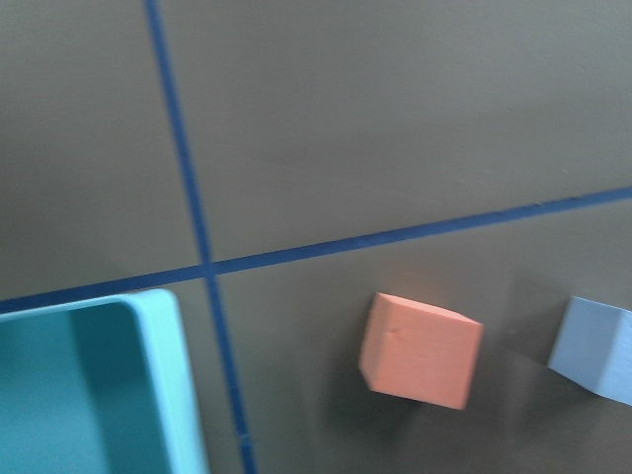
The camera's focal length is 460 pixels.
Tell me the distance from the camera to the point at 489,28. (in mm) 357 mm.
From the camera's point of view, is the point at 101,291 more than 500 mm away? True or false? false
Measured from the camera, is the point at 283,243 farther than the point at 397,387? True or false? true
Give an estimate of the distance between the point at 283,243 and the point at 489,28. (in mm) Roughly 232 mm in a straight line.
Give me the range from the camera to the point at 550,255. (in mm) I'd say 366 mm.
What's the depth to the point at 115,453? (in mm) I'd say 346 mm.
